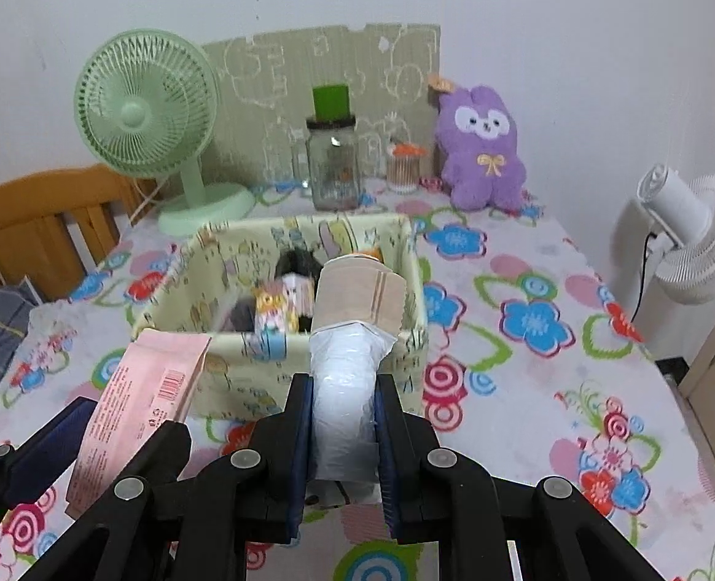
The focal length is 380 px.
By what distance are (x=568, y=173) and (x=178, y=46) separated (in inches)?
27.89

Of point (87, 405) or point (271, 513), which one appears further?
point (87, 405)

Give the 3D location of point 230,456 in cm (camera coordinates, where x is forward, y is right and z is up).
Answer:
(7.8, -2.9, -3.8)

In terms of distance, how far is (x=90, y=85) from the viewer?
1.151ft

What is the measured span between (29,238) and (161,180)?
1.484ft

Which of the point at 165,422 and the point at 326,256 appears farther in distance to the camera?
the point at 326,256

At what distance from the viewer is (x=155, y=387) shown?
12.6 centimetres

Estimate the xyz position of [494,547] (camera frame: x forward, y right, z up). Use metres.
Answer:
(0.052, 0.024, -0.044)

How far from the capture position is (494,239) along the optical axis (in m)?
0.478

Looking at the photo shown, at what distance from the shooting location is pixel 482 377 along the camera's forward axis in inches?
11.87

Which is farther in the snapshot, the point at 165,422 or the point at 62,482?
the point at 62,482

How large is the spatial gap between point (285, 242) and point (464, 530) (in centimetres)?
30.7

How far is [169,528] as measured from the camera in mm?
61

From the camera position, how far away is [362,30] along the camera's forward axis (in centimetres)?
51.4

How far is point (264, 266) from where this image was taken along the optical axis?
354mm

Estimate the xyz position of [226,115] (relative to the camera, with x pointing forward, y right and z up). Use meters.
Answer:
(0.599, -0.231, 0.315)

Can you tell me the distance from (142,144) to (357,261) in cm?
42.1

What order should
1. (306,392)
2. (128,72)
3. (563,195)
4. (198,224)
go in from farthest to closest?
(563,195), (198,224), (128,72), (306,392)

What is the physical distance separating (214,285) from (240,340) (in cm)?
15.0

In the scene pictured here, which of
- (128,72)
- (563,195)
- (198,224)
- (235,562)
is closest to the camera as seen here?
(235,562)

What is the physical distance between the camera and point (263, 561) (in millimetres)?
188

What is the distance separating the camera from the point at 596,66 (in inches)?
20.23

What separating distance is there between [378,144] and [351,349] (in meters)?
0.591
